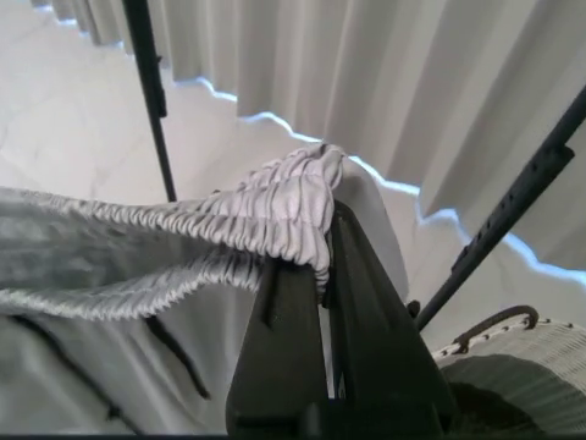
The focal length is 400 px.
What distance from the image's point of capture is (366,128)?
4.599ft

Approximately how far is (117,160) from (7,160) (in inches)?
15.39

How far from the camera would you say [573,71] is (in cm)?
92.0

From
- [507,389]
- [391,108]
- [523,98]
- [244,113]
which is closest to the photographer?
[507,389]

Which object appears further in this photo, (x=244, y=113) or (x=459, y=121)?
(x=244, y=113)

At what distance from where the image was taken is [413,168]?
138.7 centimetres

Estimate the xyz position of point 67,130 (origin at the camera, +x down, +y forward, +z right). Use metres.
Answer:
(-0.351, 1.496, -0.882)

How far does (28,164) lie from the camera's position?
1.370m

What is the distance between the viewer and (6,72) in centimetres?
168.7

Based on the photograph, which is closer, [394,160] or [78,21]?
[394,160]

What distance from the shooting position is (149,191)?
4.416 ft

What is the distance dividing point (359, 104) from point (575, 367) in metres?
0.949

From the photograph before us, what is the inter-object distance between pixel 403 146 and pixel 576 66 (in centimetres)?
51.9

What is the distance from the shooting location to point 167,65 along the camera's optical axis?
1.761 metres

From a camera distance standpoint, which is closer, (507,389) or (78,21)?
(507,389)

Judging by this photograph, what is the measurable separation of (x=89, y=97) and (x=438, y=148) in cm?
140.7

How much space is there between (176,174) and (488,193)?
40.90 inches

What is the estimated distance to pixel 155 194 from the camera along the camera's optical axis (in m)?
1.334

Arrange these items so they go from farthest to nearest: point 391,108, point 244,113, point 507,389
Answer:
point 244,113 > point 391,108 > point 507,389

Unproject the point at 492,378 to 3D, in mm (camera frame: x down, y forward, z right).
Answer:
(326, 820, 410)

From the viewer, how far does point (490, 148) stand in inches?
45.19

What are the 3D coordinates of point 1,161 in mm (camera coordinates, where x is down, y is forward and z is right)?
(-209, 1366, -1051)

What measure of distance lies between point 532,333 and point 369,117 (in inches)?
35.52
